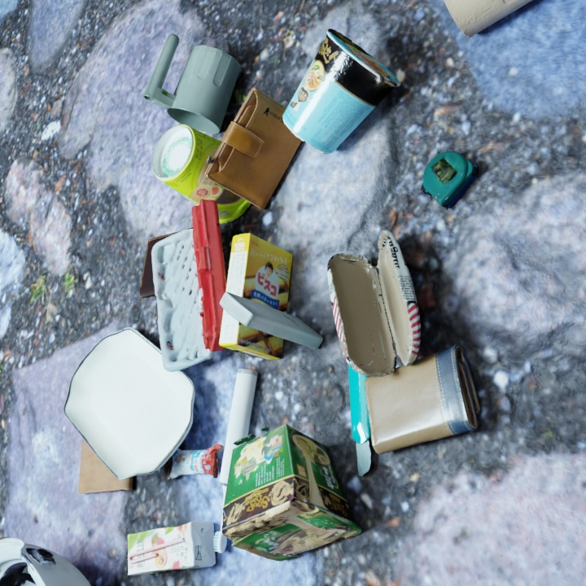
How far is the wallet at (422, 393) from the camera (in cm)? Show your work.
Endpoints: (368, 414), (475, 387)
Real span ≈ 11.3 cm
Span in the image = √((475 − 368)² + (414 − 387)²) = 110 px
Focal length ≈ 750 px
Distance = focal length × real span / span in the image = 750 × 11.3 / 110 = 77.0 cm
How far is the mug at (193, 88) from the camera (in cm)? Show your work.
Endpoints: (154, 70), (229, 102)
Real span ≈ 12.0 cm
Span in the image = √((229 − 154)² + (102 − 70)²) = 82 px
Distance = focal length × real span / span in the image = 750 × 12.0 / 82 = 109.8 cm
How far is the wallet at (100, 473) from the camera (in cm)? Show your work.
Endpoints: (79, 478), (134, 478)
Real span ≈ 8.0 cm
Span in the image = 134 − 79 = 55 px
Distance = focal length × real span / span in the image = 750 × 8.0 / 55 = 109.1 cm
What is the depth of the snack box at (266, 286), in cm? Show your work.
Endpoints: (262, 239), (250, 355)
Real span ≈ 14.3 cm
Span in the image = √((262 − 250)² + (355 − 239)²) = 117 px
Distance = focal length × real span / span in the image = 750 × 14.3 / 117 = 91.7 cm
